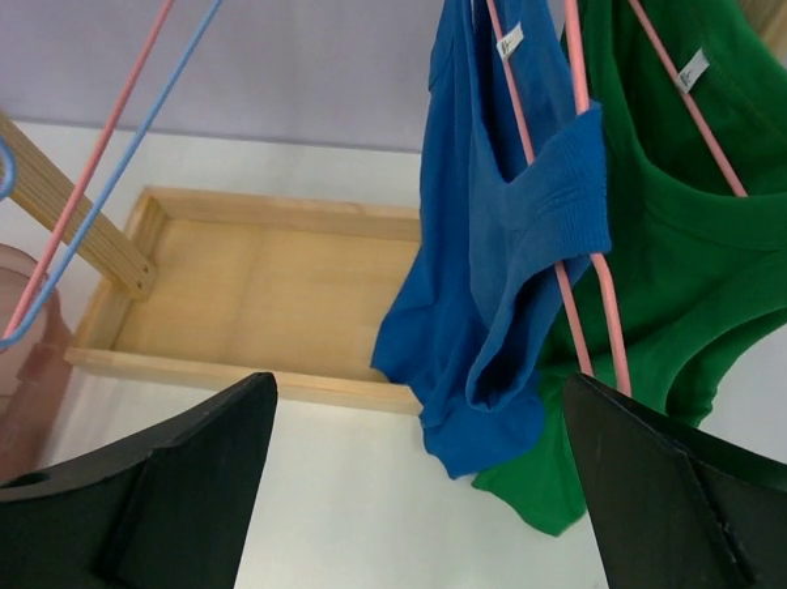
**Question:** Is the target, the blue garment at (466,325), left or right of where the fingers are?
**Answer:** Easy: right.

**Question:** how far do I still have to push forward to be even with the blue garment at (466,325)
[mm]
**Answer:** Approximately 261 millimeters.

